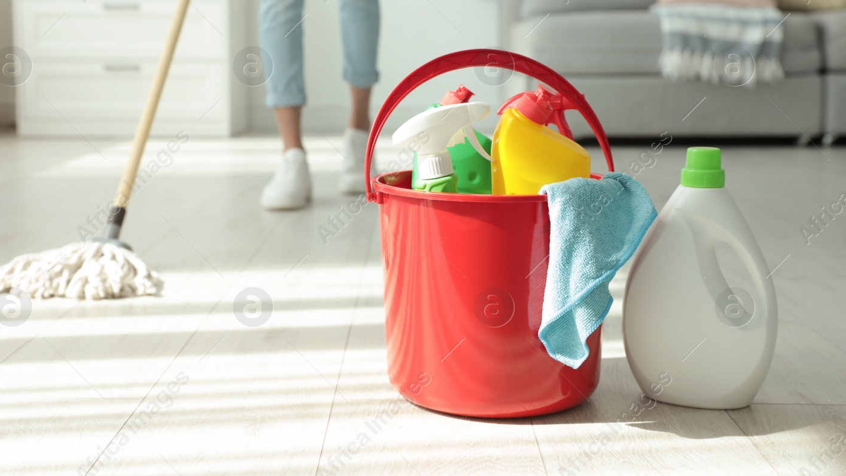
- I'd like to know the width of the white detergent bottle @ <699, 297>. [m]
= 0.16
- Would a 0.06 m slot accommodate the green bottle @ <465, 155> widthwise? Answer yes or no.
= no
- Based on this photo, what's the distance between the red bucket @ <472, 280> and the blue microfiber cloth @ <588, 255>? [m]
= 0.12
- How long is the white detergent bottle @ <699, 297>, as best you can tell? [m]
= 0.27
- Longest visible extent of the red bucket? [m]
= 0.38
